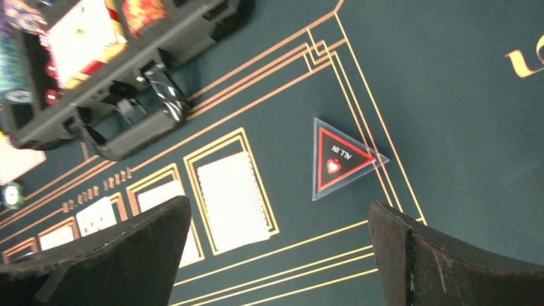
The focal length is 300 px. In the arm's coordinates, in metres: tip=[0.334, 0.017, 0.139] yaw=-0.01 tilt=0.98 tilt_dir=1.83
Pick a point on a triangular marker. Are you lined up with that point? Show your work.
Triangular marker: pixel (346, 160)
Where the gripper would land if it went straight down: (336, 194)
Gap right in the image ≈ 0.011 m
Gap up in the image ≈ 0.028 m
Image right, in the arm's axes = (cos(yaw), sin(yaw)) = (cos(-0.01), sin(-0.01)) = (1.000, -0.010)
Image up, in the arm's axes = (-sin(yaw), cos(yaw)) = (0.010, 1.000)
Move = gap right × image right + gap up × image up = 0.011 × (1.000, -0.010) + 0.028 × (0.010, 1.000) = (0.011, 0.028) m
Goal = tip + move = (0.334, 0.017) + (0.011, 0.028) = (0.345, 0.045) m
Length of the move = √(0.011² + 0.028²) = 0.030 m
Lined up (within 0.02 m)? 0.030 ≥ 0.02, so no
